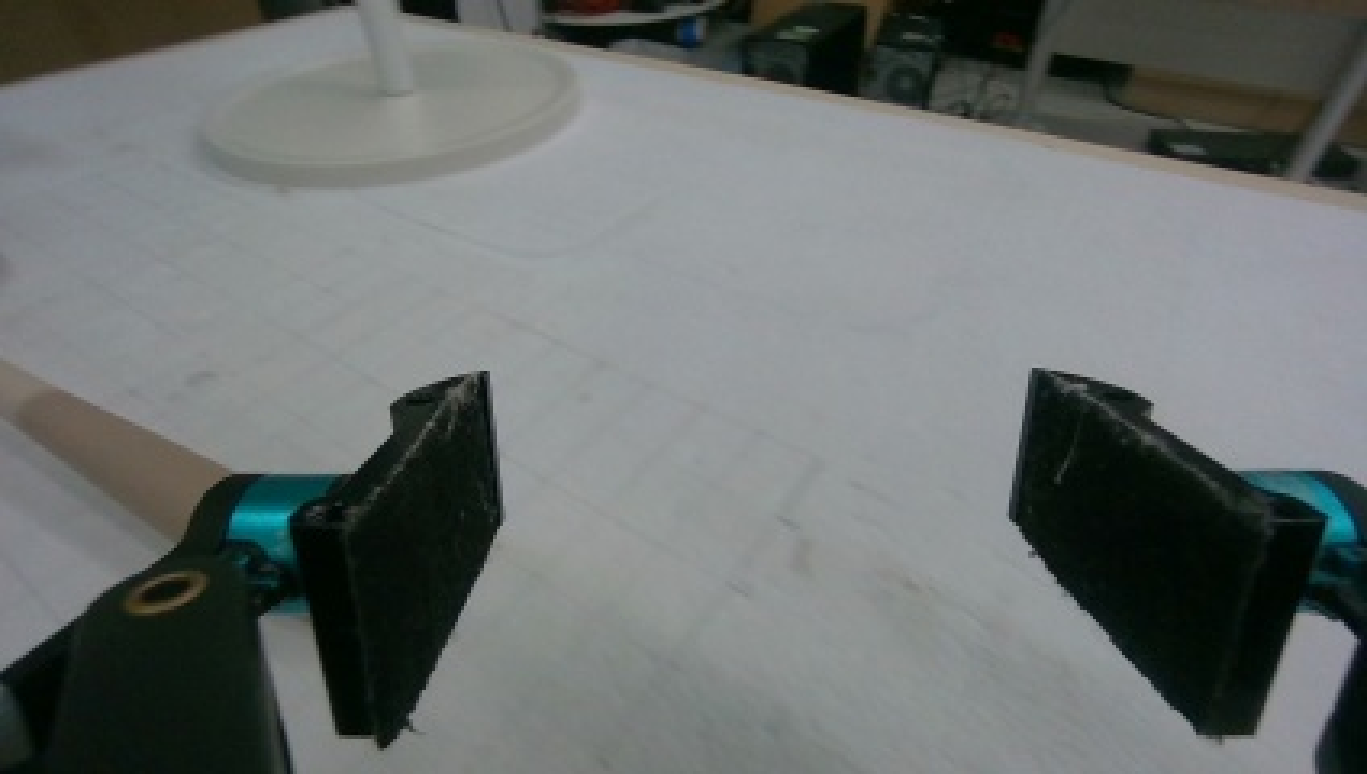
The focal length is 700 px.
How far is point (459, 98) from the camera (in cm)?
39.5
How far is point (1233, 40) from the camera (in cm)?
147.0
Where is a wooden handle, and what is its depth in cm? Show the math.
Position in the image: (143, 469)
Edge pixels: (85, 477), (115, 416)
Size in the image = √((115 − 85)² + (477 − 416)²) = 68 px
Real size ≈ 1.9 cm
Depth = focal length × real size ÷ size in the image = 700 × 1.9 ÷ 68 = 19.6 cm
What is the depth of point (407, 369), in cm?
22.9
